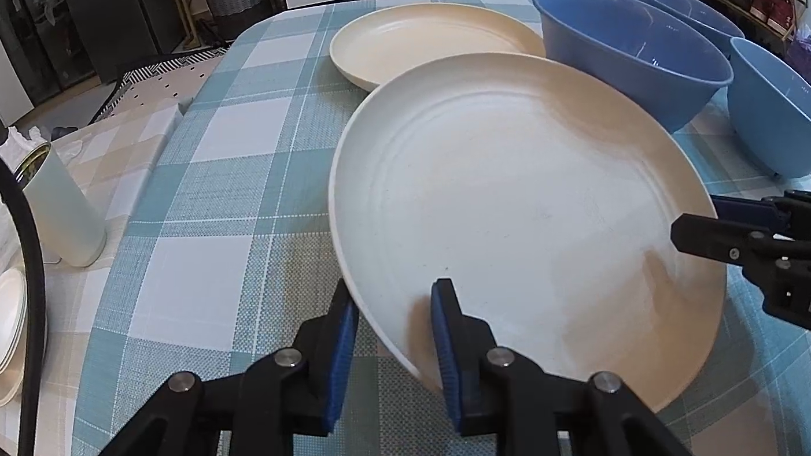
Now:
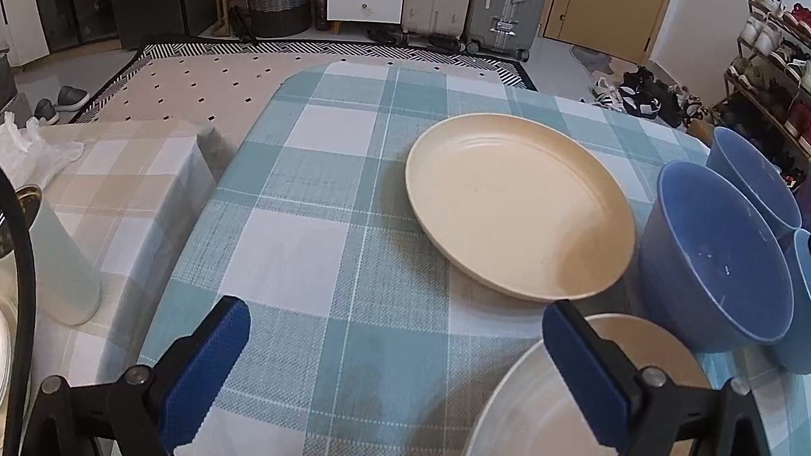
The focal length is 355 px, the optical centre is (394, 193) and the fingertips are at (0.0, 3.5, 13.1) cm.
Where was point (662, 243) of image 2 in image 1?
[559, 34]
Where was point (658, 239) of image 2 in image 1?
[554, 34]
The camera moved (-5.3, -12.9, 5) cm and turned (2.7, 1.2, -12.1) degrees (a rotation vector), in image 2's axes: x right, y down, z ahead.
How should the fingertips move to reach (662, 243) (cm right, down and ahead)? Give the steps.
Same point in image 1: (559, 34)
Lens distortion: too large to triangulate
Estimated depth: about 20.6 cm
Right of the camera: about 20.0 cm
Down from the camera: about 3.7 cm
From the fingertips = (right, down, depth) - fingertips = (20.0, 3.7, 20.6) - (0.0, 3.5, 13.1) = (20.0, 0.2, 7.5) cm
If I closed now, would that point be between the fingertips? no
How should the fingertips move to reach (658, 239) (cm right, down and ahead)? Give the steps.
Same point in image 1: (554, 34)
Lens distortion: too large to triangulate
Estimated depth: about 21.4 cm
Right of the camera: about 20.2 cm
Down from the camera: about 3.5 cm
From the fingertips = (right, down, depth) - fingertips = (20.2, 3.5, 21.4) - (0.0, 3.5, 13.1) = (20.2, 0.0, 8.3) cm
If I closed now, would that point be between the fingertips? no
